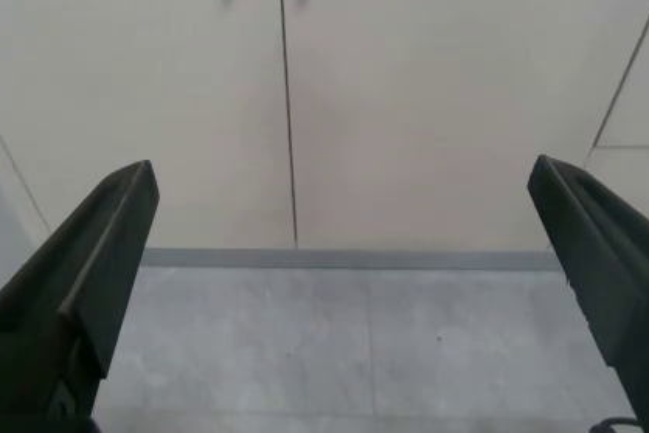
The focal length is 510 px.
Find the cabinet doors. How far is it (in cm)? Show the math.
Pixel: (437, 67)
Edges: (292, 81), (617, 81)
Size in the image = 617 − 292 = 325 px
True size ≈ 39.4 cm
Depth = focal length × true size ÷ size in the image = 510 × 39.4 ÷ 325 = 61.8 cm
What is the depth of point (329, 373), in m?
0.797
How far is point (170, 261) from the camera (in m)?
0.954
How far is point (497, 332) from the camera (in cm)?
84.0
